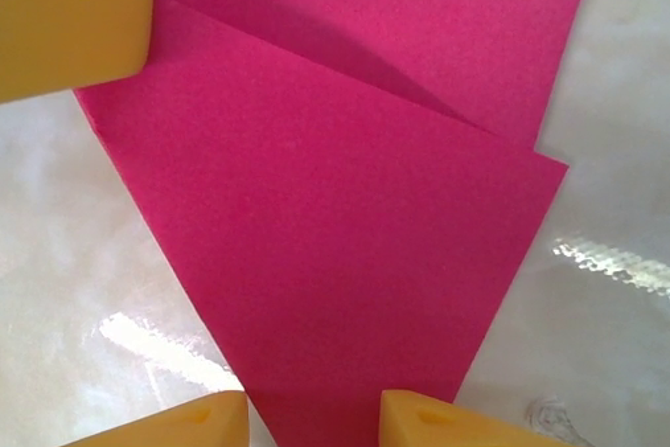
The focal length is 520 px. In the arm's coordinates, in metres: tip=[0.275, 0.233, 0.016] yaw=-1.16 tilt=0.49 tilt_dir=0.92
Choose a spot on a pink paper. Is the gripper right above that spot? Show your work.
Pink paper: pixel (345, 229)
Going straight down, the gripper lands at: (319, 408)
Offset right in the picture ≈ 0.006 m
Offset up in the picture ≈ 0.033 m
Picture right, in the arm's axes = (cos(yaw), sin(yaw)) = (cos(-1.16), sin(-1.16)) = (0.399, -0.917)
Picture up, in the arm's axes = (-sin(yaw), cos(yaw)) = (0.917, 0.399)
Move = offset right × picture right + offset up × picture up = 0.006 × (0.399, -0.917) + 0.033 × (0.917, 0.399) = (0.033, 0.008) m
New position = tip + move = (0.275, 0.233) + (0.033, 0.008) = (0.308, 0.241) m
Distance to move = √(0.033² + 0.008²) = 0.034 m
Lined up (within 0.02 m)? 0.034 ≥ 0.02, so no
